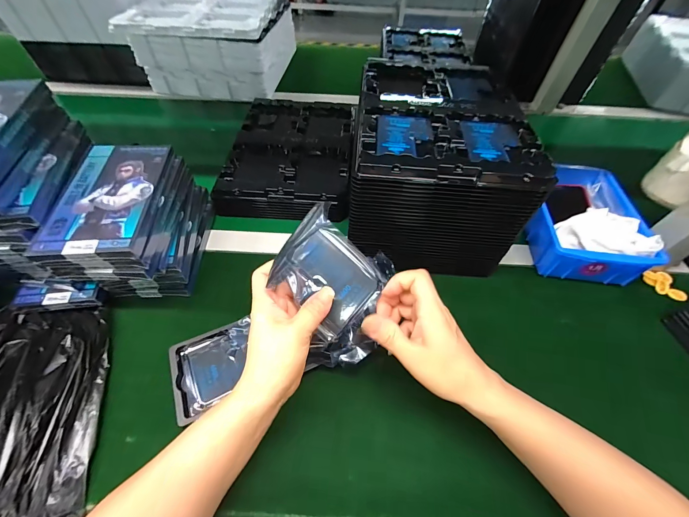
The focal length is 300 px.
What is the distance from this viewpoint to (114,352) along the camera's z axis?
1.180ft

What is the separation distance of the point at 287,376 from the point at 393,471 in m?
0.159

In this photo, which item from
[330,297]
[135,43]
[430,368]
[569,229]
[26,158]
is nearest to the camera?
[430,368]

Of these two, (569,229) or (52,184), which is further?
(569,229)

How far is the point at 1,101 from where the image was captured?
0.309m

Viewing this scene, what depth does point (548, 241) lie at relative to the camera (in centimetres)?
42.7

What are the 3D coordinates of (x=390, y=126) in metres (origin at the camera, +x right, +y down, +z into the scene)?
(0.056, -0.163, 0.371)

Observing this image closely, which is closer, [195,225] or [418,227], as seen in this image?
[418,227]

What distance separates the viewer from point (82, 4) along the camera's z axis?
63.4cm

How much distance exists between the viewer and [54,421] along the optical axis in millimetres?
308

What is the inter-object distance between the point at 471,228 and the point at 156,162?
1.292 feet

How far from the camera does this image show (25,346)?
0.359 meters

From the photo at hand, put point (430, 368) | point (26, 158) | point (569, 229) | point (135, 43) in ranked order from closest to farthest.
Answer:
point (430, 368) → point (26, 158) → point (569, 229) → point (135, 43)

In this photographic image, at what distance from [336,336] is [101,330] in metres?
0.298

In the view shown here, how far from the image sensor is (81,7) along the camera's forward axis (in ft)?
2.093

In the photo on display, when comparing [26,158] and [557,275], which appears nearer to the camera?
[26,158]

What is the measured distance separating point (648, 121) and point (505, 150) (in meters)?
0.755

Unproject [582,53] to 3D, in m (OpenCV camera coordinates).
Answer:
(0.506, -0.436, 0.642)

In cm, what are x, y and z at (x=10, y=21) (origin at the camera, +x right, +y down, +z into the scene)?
(-73.6, -52.3, 66.6)

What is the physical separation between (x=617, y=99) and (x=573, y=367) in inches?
40.07

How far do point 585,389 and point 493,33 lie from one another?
35.53 inches

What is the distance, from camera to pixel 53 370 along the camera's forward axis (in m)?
0.343

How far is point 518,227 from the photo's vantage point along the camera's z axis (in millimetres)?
360
